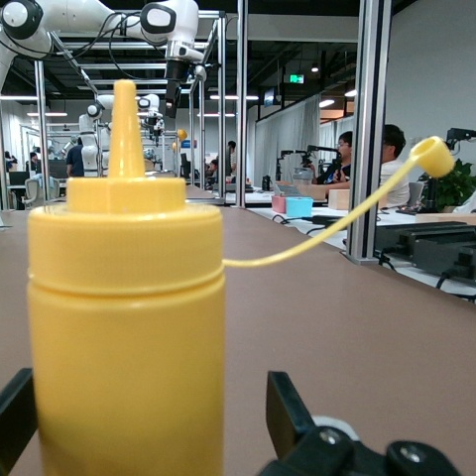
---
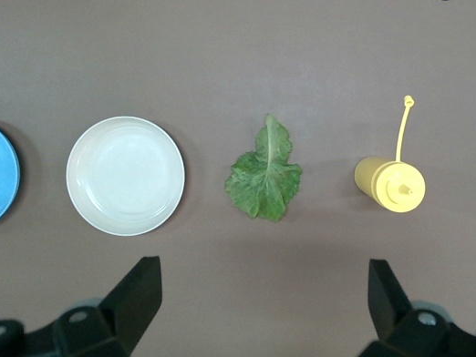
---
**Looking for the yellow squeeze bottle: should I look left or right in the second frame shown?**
right

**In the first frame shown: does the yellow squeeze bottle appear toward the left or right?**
left

